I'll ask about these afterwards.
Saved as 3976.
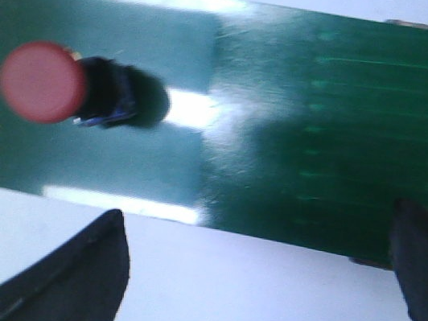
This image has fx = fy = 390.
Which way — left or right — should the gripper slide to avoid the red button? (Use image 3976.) right
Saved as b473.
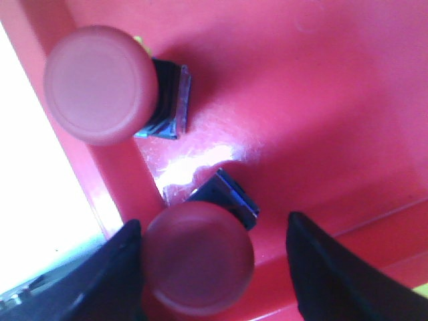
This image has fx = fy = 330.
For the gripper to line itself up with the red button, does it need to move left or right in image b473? left
